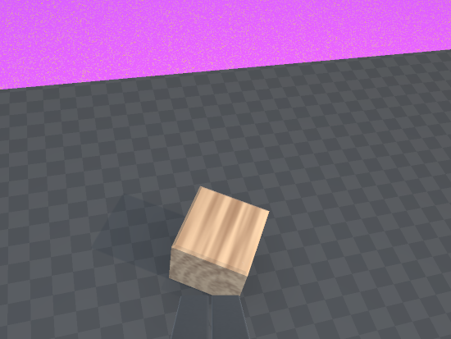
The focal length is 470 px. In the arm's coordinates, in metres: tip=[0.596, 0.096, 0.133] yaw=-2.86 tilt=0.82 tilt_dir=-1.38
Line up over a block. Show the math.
Block: at (216, 243)
Going straight down, the gripper lands: below the image
Gap right in the image ≈ 0.009 m
Gap up in the image ≈ 0.053 m
Image right, in the arm's axes = (cos(yaw), sin(yaw)) = (cos(-2.86), sin(-2.86)) = (-0.961, -0.278)
Image up, in the arm's axes = (-sin(yaw), cos(yaw)) = (0.278, -0.961)
Move = gap right * image right + gap up * image up = 0.009 * (-0.961, -0.278) + 0.053 * (0.278, -0.961) = (0.006, -0.053) m
Goal = tip + move = (0.596, 0.096) + (0.006, -0.053) = (0.602, 0.043) m
Length of the move = sqrt(0.006^2 + (-0.053)^2) = 0.053 m
Lined up already (within 0.02 m)? 0.053 >= 0.02, so no
